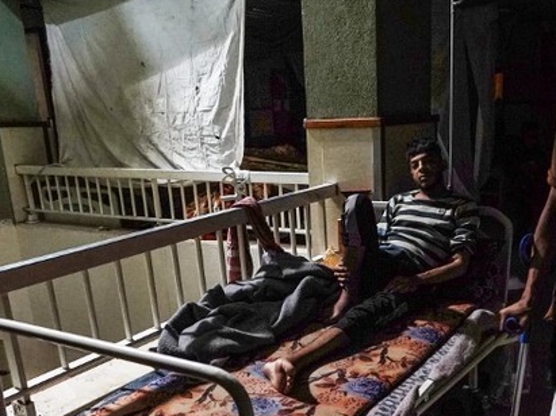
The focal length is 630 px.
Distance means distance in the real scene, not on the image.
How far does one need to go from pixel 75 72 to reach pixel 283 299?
3.33 metres

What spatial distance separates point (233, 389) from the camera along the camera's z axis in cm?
121

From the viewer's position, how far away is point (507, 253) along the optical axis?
278cm

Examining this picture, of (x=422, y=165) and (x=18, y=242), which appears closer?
(x=422, y=165)

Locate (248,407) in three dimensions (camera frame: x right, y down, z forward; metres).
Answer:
(-0.06, 0.40, 1.22)

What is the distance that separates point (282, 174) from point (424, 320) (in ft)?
6.17

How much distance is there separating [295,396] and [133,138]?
3.36 m

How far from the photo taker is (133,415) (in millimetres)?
1793

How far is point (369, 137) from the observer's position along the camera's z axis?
343 centimetres

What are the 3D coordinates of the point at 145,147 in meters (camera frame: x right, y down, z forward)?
(-0.92, -0.40, 4.79)

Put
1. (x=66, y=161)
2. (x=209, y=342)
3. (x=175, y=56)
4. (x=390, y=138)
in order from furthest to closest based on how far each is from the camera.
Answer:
(x=66, y=161) > (x=175, y=56) > (x=390, y=138) > (x=209, y=342)

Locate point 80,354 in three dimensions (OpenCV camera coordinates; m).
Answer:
(-1.15, 0.89, 3.85)

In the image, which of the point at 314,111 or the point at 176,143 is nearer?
the point at 314,111

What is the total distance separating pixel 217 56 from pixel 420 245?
2.12 m

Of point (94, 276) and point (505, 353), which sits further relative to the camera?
point (94, 276)

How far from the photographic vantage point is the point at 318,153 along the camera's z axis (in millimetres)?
3683

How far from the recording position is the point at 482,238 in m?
2.63

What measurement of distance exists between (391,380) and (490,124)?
4.85 m

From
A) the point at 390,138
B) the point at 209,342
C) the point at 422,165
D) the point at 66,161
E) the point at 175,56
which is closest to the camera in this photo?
the point at 209,342

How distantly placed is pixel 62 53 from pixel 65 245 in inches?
63.9

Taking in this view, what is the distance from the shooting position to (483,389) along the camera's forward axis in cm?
278

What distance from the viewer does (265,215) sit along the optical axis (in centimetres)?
296

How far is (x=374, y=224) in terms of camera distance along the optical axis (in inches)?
95.6
